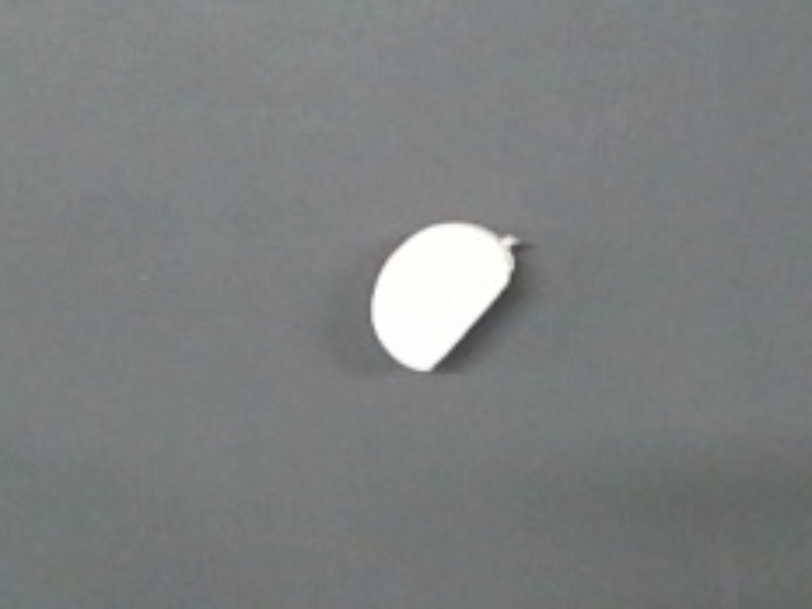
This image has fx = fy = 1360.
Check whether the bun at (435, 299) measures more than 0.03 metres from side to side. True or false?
true

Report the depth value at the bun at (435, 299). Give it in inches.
21.3 inches or so.

